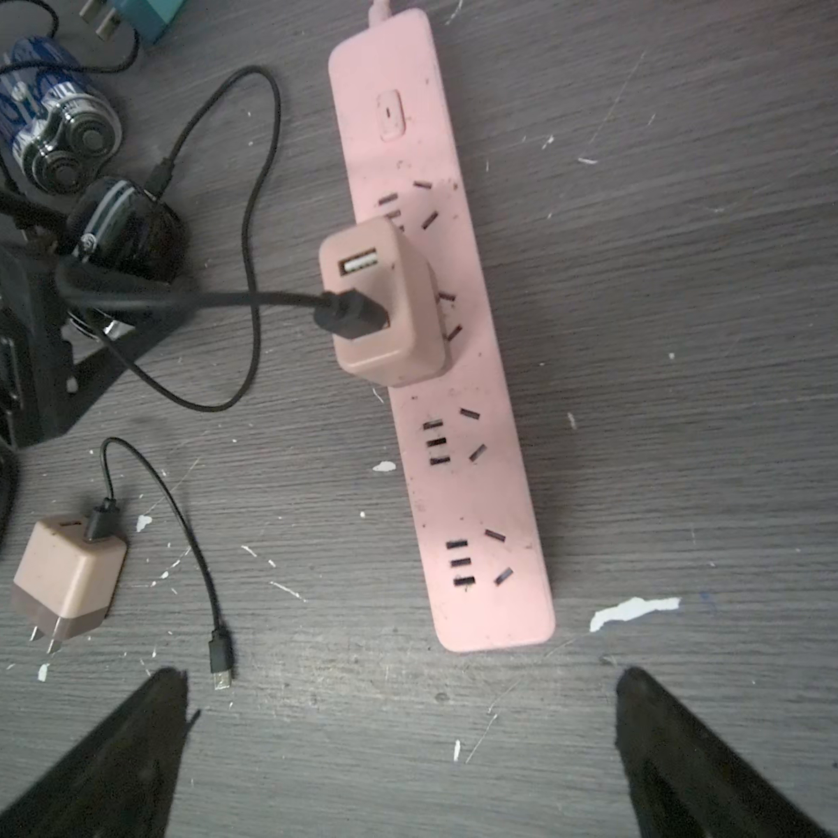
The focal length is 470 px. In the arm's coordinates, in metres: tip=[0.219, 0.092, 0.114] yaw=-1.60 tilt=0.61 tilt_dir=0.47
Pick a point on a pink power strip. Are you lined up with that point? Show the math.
Pink power strip: pixel (483, 563)
Where the gripper would land if it went straight down: (486, 587)
Offset right in the picture ≈ -0.001 m
Offset up in the picture ≈ 0.008 m
Picture right, in the arm's axes = (cos(yaw), sin(yaw)) = (cos(-1.60), sin(-1.60)) = (-0.029, -1.000)
Picture up, in the arm's axes = (-sin(yaw), cos(yaw)) = (1.000, -0.029)
Move = offset right × picture right + offset up × picture up = -0.001 × (-0.029, -1.000) + 0.008 × (1.000, -0.029) = (0.008, 0.001) m
Goal = tip + move = (0.219, 0.092) + (0.008, 0.001) = (0.227, 0.093) m
Distance to move = √(0.008² + 0.001²) = 0.008 m
Lined up (within 0.02 m)? 0.008 < 0.02, so yes
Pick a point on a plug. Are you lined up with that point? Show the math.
Plug: pixel (69, 568)
Where the gripper would land if it went straight down: (486, 587)
Offset right in the picture ≈ -0.204 m
Offset up in the picture ≈ -0.010 m, ignoring height (the point only appears above the landing spot because of the viewpoint)
Picture right, in the arm's axes = (cos(yaw), sin(yaw)) = (cos(-1.60), sin(-1.60)) = (-0.029, -1.000)
Picture up, in the arm's axes = (-sin(yaw), cos(yaw)) = (1.000, -0.029)
Move = offset right × picture right + offset up × picture up = -0.204 × (-0.029, -1.000) + (-0.010) × (1.000, -0.029) = (-0.004, 0.204) m
Goal = tip + move = (0.219, 0.092) + (-0.004, 0.204) = (0.215, 0.296) m
Distance to move = √((-0.004)² + 0.204²) = 0.204 m
Lined up (within 0.02 m)? 0.204 ≥ 0.02, so no
